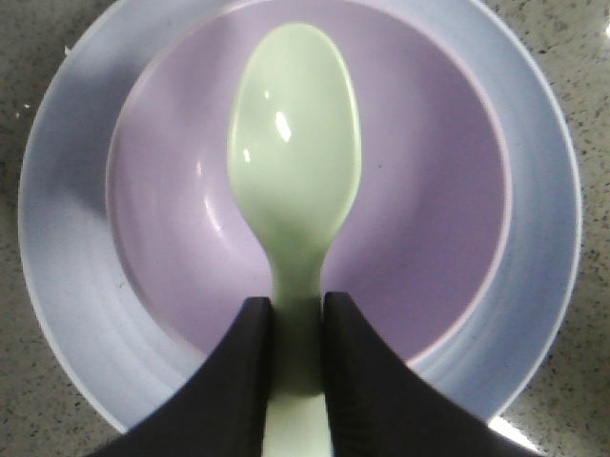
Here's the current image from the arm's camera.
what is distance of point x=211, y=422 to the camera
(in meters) about 0.066 m
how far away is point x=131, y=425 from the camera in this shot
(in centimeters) about 18.6 cm
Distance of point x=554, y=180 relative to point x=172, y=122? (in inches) about 6.4 in
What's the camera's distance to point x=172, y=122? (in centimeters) about 17.4 cm
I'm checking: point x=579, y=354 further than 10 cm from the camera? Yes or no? yes
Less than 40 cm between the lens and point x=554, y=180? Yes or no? yes
